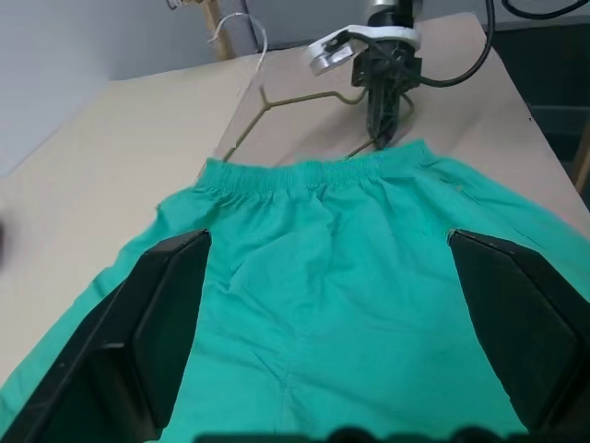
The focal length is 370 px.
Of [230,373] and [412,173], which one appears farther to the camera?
[412,173]

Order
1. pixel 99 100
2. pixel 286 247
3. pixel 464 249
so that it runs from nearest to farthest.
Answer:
pixel 464 249 → pixel 286 247 → pixel 99 100

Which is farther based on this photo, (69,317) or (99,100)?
(99,100)

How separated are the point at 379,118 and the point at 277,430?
1.013ft

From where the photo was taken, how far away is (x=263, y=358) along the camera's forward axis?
0.833ft

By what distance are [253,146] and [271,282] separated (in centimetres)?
23.7

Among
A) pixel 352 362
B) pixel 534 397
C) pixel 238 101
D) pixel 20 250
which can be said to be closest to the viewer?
pixel 534 397

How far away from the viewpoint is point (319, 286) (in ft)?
0.938

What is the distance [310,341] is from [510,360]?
191 millimetres

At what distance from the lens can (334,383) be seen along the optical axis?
9.01 inches

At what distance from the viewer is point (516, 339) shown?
0.241ft

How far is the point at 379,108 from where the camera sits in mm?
383

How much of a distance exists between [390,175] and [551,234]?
13.7 cm

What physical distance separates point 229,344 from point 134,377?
8.59 inches

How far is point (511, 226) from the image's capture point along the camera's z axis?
0.269 m

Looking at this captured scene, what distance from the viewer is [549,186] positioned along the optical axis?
1.025 feet

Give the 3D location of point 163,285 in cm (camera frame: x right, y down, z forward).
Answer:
(-2.5, 1.2, 7.1)

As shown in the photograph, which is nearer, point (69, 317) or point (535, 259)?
point (535, 259)

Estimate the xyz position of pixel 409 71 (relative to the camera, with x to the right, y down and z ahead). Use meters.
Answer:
(0.115, -0.149, 0.357)

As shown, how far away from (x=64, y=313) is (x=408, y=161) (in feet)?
1.138

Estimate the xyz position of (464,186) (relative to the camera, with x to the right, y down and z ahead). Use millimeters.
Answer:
(144, -29, 303)

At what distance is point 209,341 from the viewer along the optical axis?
27.5 centimetres

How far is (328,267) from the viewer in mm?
296
